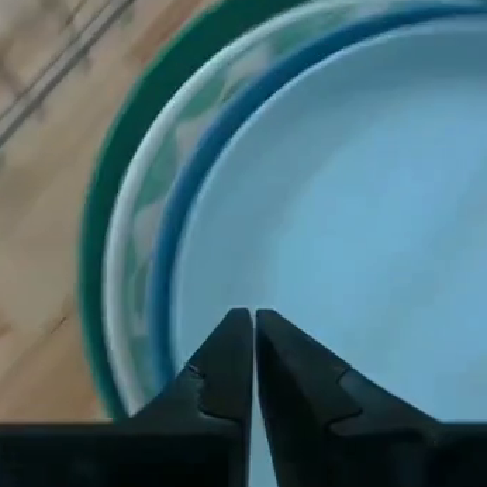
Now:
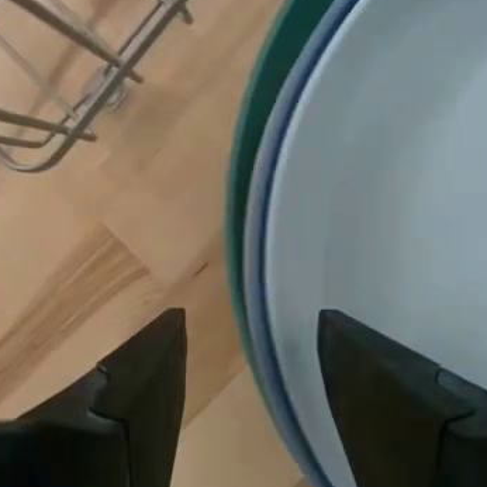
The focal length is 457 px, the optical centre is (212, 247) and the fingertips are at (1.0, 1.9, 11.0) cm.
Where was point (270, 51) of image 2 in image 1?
[116, 133]
